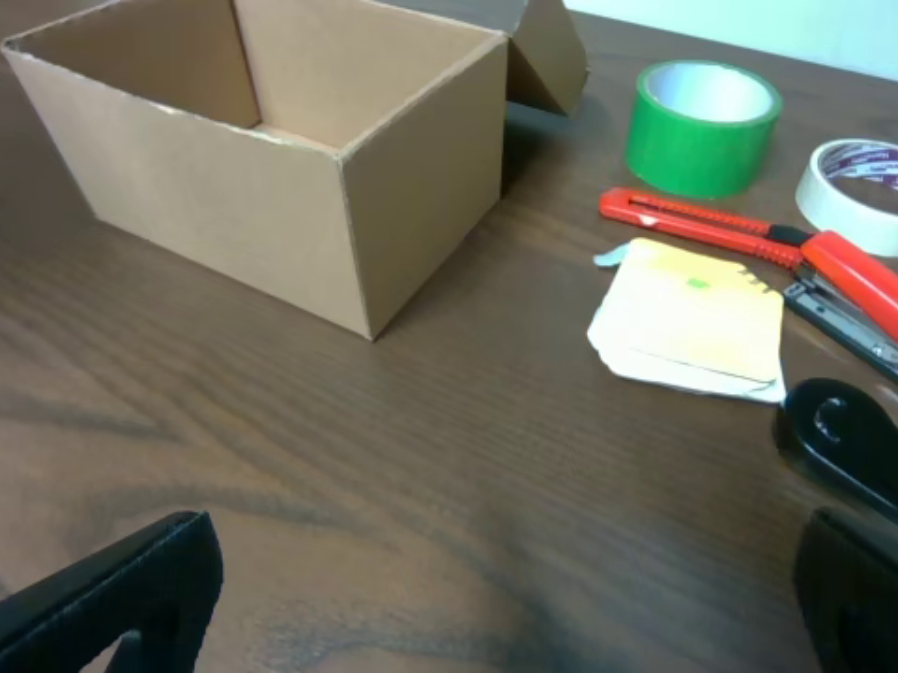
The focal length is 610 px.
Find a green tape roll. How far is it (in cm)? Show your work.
Location: (706, 159)
Edges: (634, 118), (767, 140)
Size in pixels = √((767 - 634)² + (140 - 118)²) = 135 px
Real size ≈ 7.9 cm
Depth = focal length × real size / size in pixels = 610 × 7.9 / 135 = 35.7 cm
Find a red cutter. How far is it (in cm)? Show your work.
Location: (855, 300)
Edges: (795, 310), (838, 236)
Size in pixels = √((838 - 795)² + (310 - 236)²) = 86 px
Real size ≈ 4.1 cm
Depth = focal length × real size / size in pixels = 610 × 4.1 / 86 = 29.1 cm
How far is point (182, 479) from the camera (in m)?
0.238
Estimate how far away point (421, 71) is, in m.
0.337
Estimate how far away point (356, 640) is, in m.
0.202
